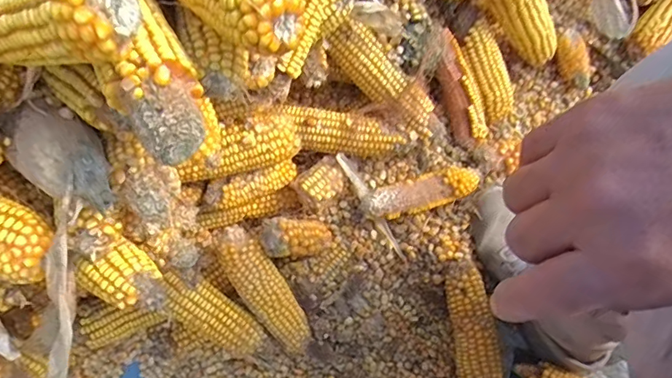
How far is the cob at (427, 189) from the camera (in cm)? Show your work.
Edge pixels: (362, 210), (480, 175)
Physical size ≈ 14.3 cm
Apparent size = √((480 - 362)² + (210 - 175)²) = 123 px
Focal length ≈ 480 px
Distance from the camera = focal length · physical size / apparent size = 480 · 14.3 / 123 = 55.8 cm
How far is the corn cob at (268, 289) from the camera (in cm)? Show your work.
Edge pixels: (222, 230), (306, 348)
Physical size ≈ 16.2 cm
Apparent size = √((306 - 222)² + (348 - 230)²) = 145 px
Distance from the camera = focal length · physical size / apparent size = 480 · 16.2 / 145 = 53.6 cm
